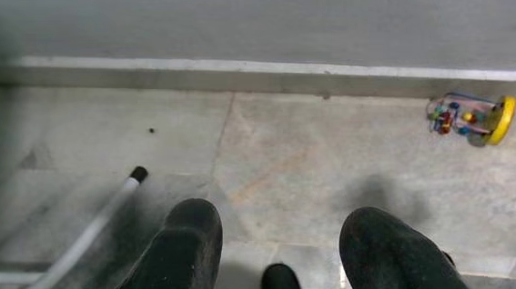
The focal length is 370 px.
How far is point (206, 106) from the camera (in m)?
0.721
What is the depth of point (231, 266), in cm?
66.9
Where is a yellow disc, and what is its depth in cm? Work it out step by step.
Position in the image: (501, 116)
Edge pixels: (488, 144), (510, 97)
Size in pixels = √((510 − 488)² + (144 − 97)²) = 52 px
Actual size ≈ 8.1 cm
Distance from the camera = focal length × actual size / size in pixels = 370 × 8.1 / 52 = 57.6 cm
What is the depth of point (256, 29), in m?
0.535
